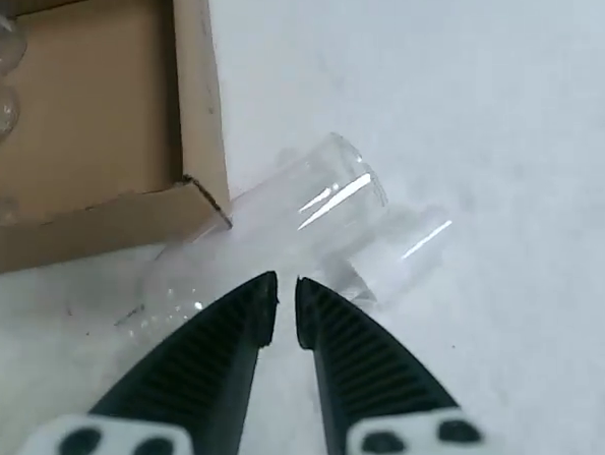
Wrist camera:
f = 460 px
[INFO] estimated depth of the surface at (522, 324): 192 mm
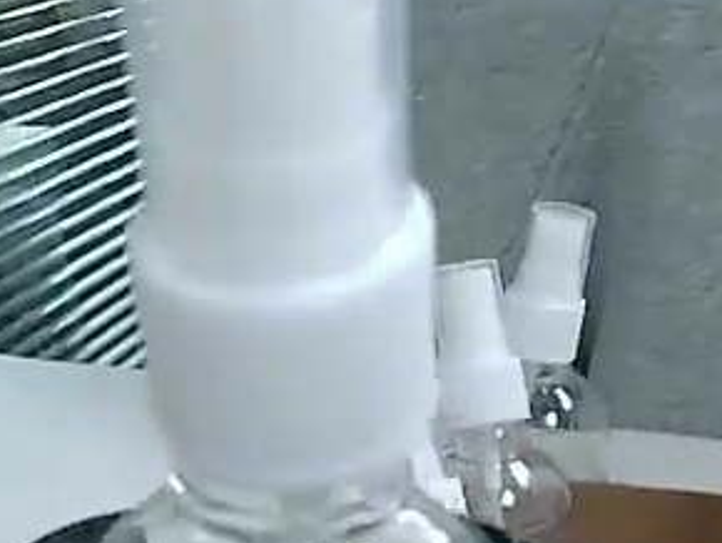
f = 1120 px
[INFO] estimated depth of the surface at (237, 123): 80 mm
